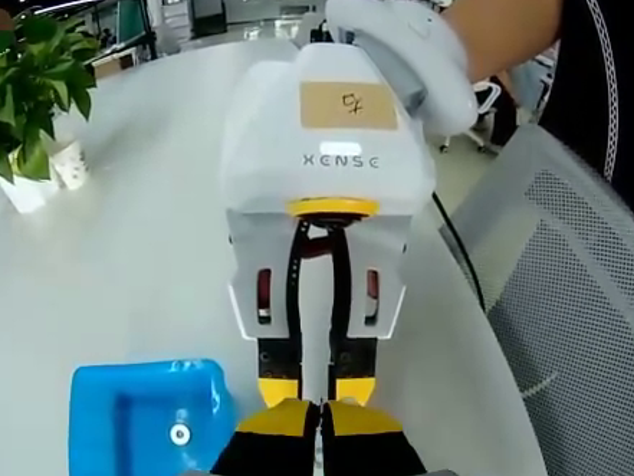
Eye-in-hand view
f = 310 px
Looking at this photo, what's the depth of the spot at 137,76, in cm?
Approximately 94.7 cm.
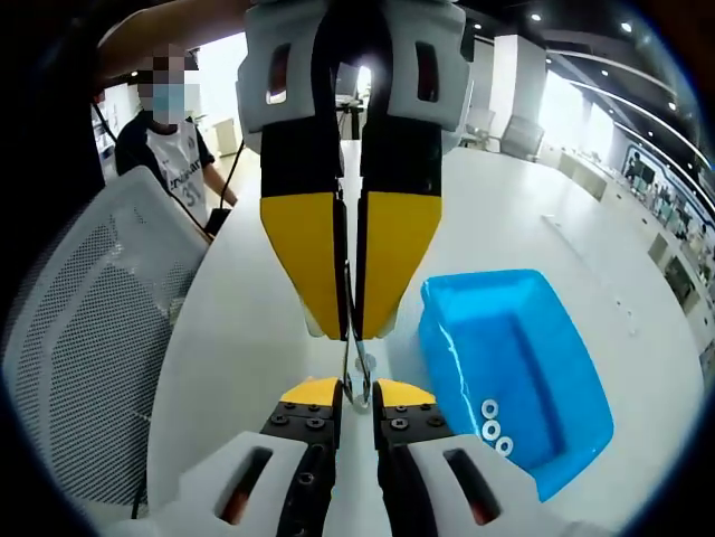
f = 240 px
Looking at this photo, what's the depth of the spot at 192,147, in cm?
Approximately 57.1 cm.
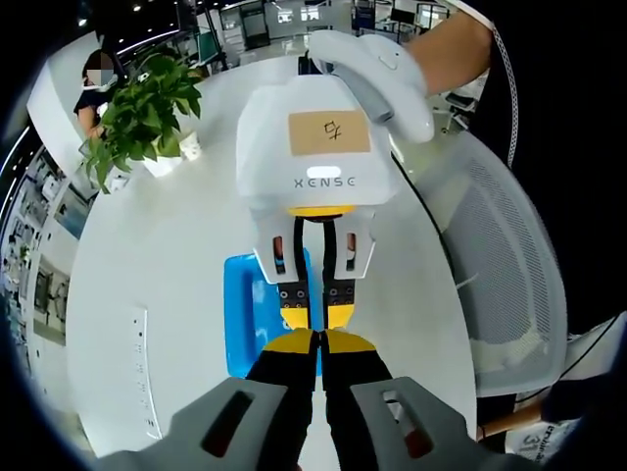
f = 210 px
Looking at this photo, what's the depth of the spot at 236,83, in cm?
Approximately 79.5 cm.
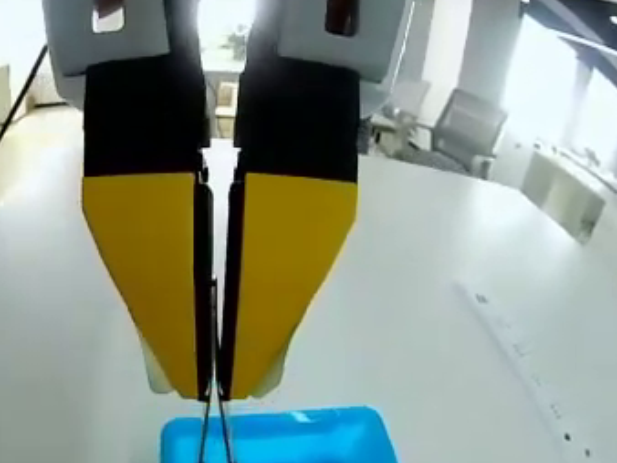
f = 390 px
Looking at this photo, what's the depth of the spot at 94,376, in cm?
Approximately 22.6 cm.
